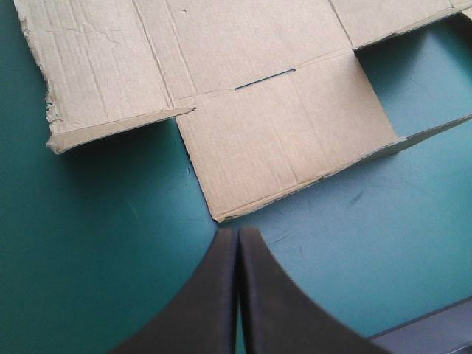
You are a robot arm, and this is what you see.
Relative to the gripper, the box at <280, 125> is on the right.
The forward offset of the box at <280, 125> from the gripper's fingertips along the approach axis is 20.2 cm.
